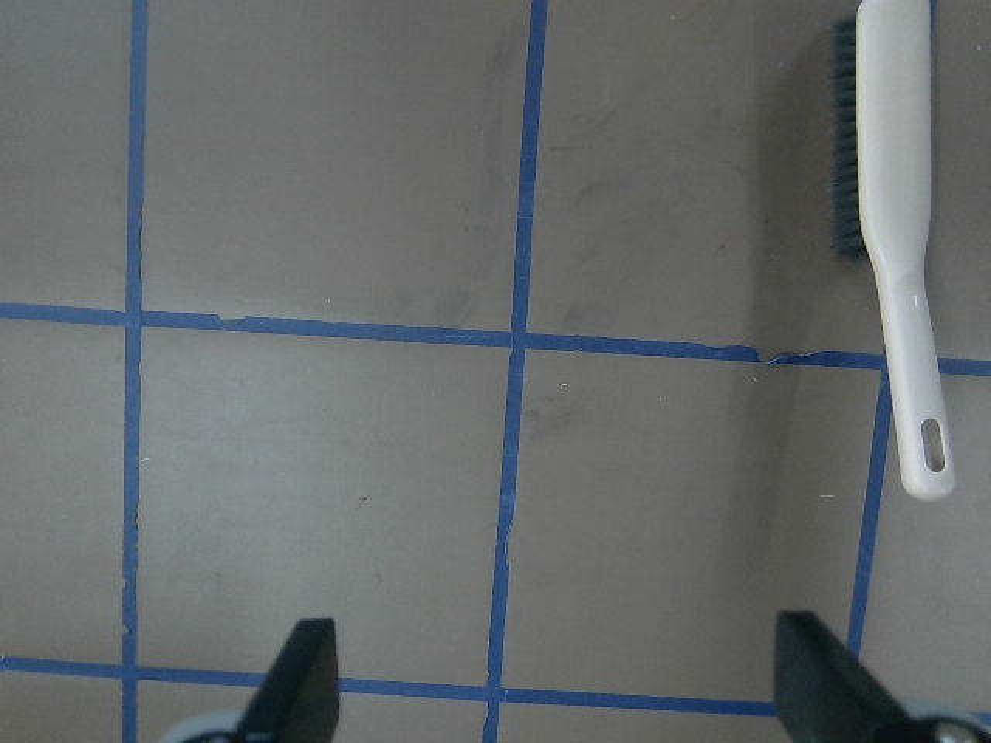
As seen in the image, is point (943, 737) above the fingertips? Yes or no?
No.
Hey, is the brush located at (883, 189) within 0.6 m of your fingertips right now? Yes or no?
Yes.
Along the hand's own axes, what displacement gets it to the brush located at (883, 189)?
Right 0.200 m, up 0.137 m and forward 0.248 m.
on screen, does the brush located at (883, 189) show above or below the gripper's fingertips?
Above.
